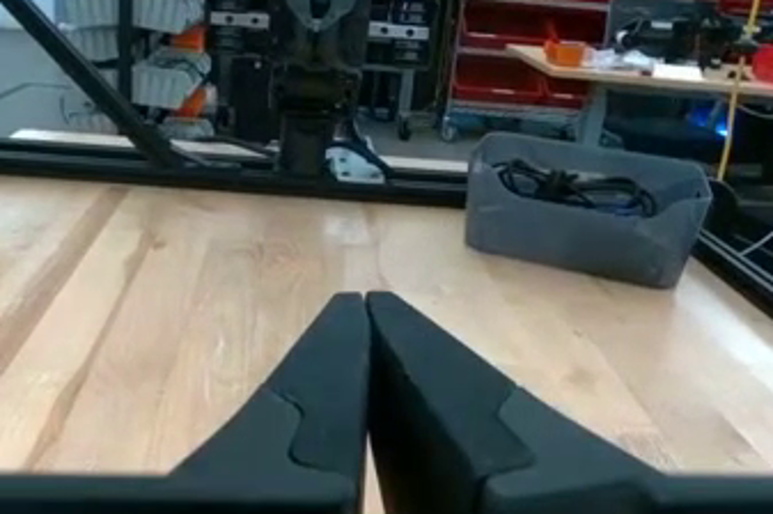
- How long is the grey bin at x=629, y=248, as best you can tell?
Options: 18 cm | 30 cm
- 18 cm
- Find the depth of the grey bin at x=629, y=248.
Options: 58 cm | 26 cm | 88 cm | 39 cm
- 58 cm
